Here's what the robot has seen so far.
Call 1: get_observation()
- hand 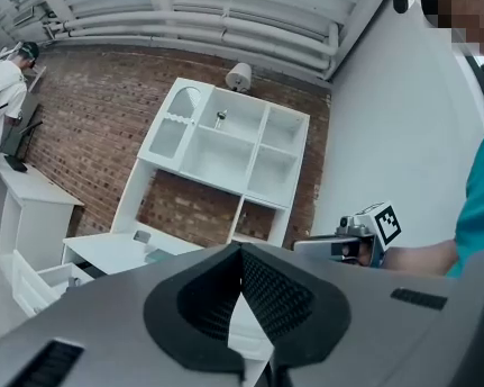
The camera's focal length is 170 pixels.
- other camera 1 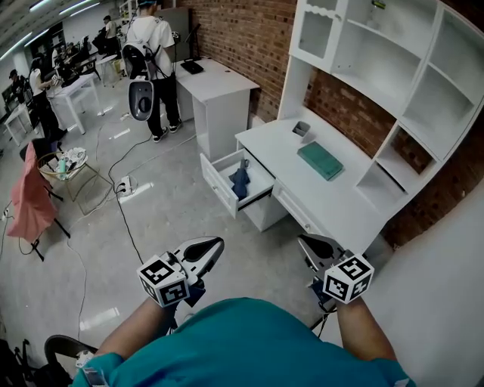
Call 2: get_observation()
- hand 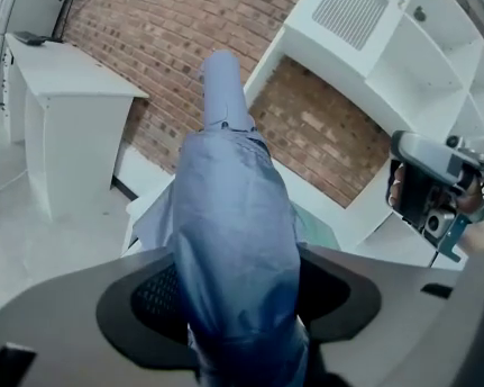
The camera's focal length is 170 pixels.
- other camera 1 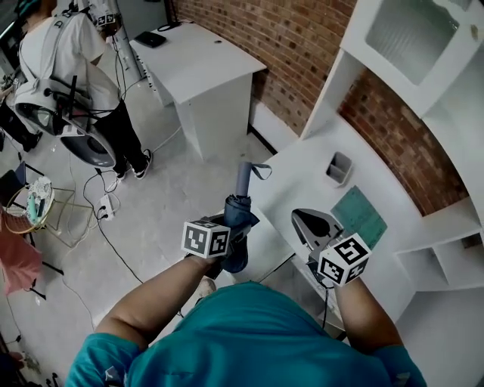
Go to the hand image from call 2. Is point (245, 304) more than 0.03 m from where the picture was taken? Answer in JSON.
{"answer": true}
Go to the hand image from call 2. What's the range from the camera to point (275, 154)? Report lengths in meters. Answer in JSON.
{"answer_m": 0.84}
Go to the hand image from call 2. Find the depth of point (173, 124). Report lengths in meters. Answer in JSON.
{"answer_m": 0.88}
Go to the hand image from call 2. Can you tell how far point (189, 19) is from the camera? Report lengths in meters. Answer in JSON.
{"answer_m": 0.59}
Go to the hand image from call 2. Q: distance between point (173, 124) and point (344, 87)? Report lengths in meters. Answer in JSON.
{"answer_m": 0.88}
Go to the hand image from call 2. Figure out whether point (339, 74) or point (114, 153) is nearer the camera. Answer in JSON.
{"answer": "point (339, 74)"}
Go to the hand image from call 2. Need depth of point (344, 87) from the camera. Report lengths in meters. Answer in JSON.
{"answer_m": 0.52}
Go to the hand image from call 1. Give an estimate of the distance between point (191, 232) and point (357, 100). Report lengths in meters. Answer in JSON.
{"answer_m": 1.59}
